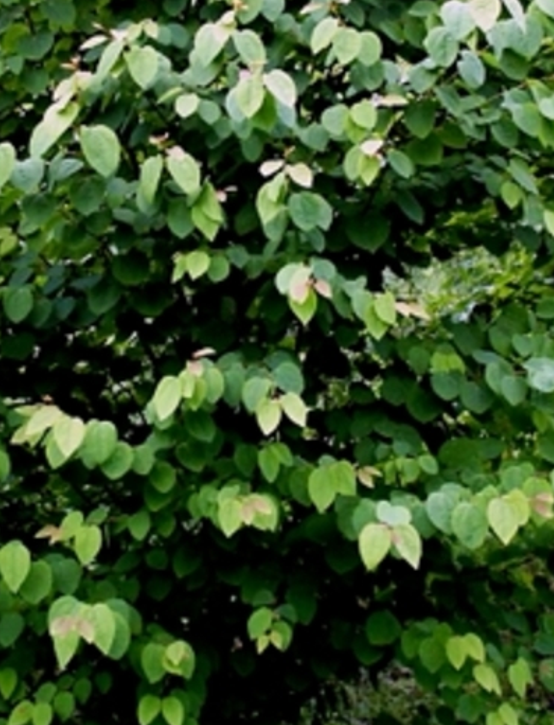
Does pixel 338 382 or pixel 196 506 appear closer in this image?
pixel 196 506

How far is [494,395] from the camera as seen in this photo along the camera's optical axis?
1952 mm

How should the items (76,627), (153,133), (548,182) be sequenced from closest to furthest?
(76,627), (153,133), (548,182)

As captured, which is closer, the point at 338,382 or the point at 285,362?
the point at 285,362

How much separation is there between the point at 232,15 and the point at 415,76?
0.27 m

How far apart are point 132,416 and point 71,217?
0.48m

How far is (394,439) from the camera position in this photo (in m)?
1.93

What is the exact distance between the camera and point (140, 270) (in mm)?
1901

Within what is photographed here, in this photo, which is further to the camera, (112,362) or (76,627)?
(112,362)

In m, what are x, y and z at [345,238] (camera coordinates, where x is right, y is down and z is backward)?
(0.11, -0.20, -1.97)

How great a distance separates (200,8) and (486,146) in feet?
1.71

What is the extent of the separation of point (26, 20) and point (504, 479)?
1091mm

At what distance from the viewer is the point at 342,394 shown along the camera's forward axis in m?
2.19

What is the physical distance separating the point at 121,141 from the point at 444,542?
2.65ft

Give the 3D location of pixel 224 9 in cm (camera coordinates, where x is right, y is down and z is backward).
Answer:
(-8, -57, -201)

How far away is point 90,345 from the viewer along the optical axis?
2.16 m

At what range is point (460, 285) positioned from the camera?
2.94 meters

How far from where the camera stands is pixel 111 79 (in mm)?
1682

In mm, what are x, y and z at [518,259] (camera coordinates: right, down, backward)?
(531, -227, -2777)

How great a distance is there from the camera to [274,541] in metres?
2.03

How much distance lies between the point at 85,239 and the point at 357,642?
0.80 metres

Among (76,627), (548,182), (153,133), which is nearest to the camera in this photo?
(76,627)

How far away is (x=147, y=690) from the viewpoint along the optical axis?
1935 mm
